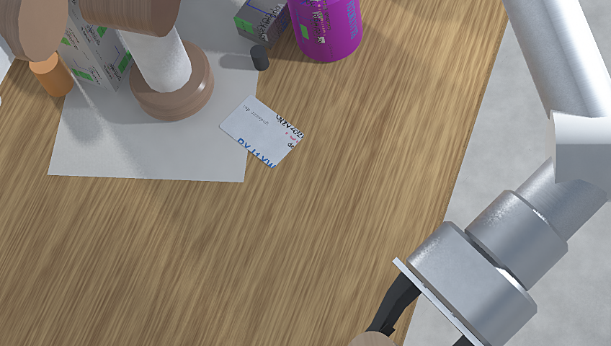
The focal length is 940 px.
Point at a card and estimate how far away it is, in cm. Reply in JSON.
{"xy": [261, 131], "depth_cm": 106.7}
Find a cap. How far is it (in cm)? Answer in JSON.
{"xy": [259, 58], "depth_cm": 107.7}
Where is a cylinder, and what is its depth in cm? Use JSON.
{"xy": [53, 76], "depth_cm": 108.5}
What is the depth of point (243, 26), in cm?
110.1
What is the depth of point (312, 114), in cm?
107.0
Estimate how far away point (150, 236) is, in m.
1.030
